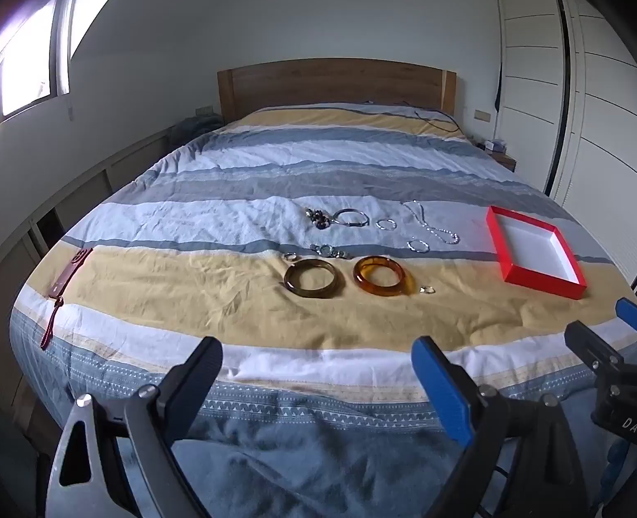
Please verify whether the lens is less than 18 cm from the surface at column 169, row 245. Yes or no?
no

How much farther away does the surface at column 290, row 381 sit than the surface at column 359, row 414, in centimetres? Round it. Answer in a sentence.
Subtracting the depth of the surface at column 359, row 414 from that of the surface at column 290, row 381 gives 3 cm.

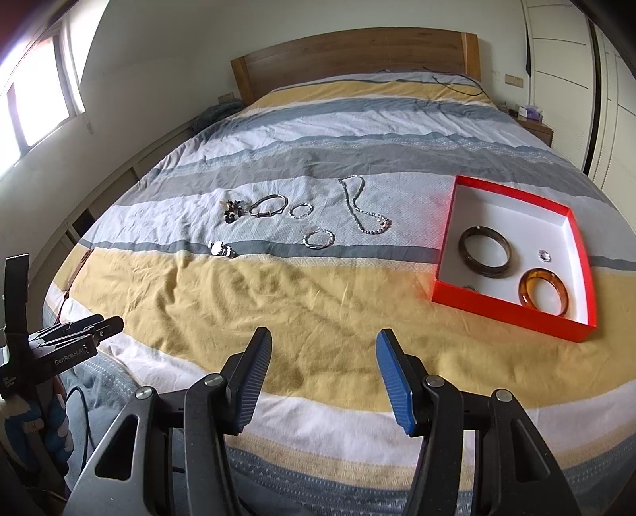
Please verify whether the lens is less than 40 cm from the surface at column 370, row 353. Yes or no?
yes

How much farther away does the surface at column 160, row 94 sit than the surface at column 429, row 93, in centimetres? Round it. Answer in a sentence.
Subtracting the depth of the surface at column 429, row 93 from that of the surface at column 160, row 94 gives 22 cm.

